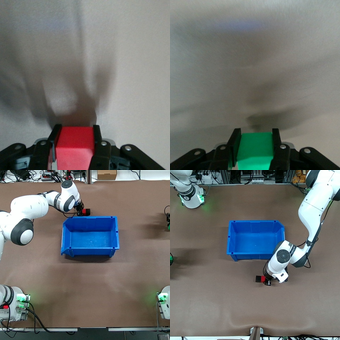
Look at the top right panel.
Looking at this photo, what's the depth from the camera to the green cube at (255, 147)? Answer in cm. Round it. about 13 cm
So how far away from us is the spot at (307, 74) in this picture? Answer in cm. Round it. about 14 cm
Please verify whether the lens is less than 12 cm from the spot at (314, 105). no
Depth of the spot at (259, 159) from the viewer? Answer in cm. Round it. about 12 cm
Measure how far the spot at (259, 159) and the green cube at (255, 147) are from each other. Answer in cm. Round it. about 1 cm
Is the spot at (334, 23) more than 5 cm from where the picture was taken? yes
